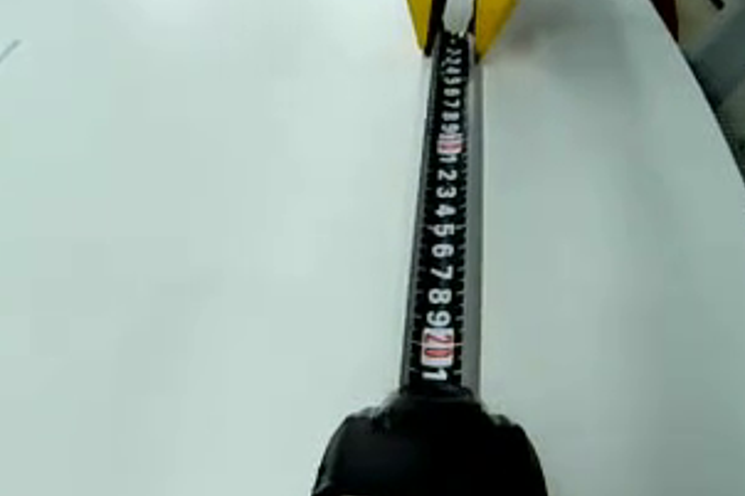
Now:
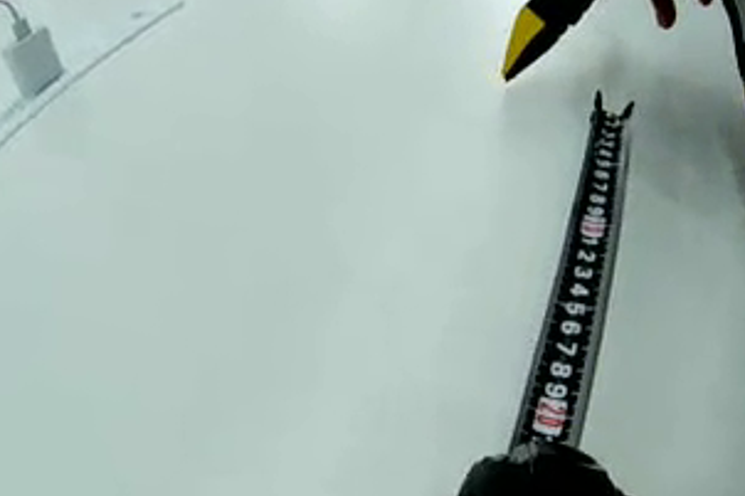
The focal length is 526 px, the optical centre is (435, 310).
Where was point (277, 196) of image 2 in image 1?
[131, 199]
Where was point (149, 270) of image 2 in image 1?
[26, 307]
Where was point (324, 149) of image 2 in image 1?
[170, 140]
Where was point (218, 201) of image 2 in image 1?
[77, 220]
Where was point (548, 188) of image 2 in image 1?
[403, 121]
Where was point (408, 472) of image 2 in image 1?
[308, 441]
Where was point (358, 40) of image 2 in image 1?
[193, 27]
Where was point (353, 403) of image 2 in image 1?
[239, 384]
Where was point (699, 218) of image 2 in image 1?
[566, 114]
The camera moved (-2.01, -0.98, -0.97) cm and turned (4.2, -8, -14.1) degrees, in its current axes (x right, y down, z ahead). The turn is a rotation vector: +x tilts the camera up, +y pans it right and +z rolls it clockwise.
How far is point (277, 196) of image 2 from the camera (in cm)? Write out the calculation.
In image 1: (131, 199)
Lens distortion: too large to triangulate
Estimated depth ~ 25.4 cm
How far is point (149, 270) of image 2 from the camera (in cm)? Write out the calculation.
In image 1: (26, 307)
Lens distortion: too large to triangulate
Estimated depth ~ 22.4 cm
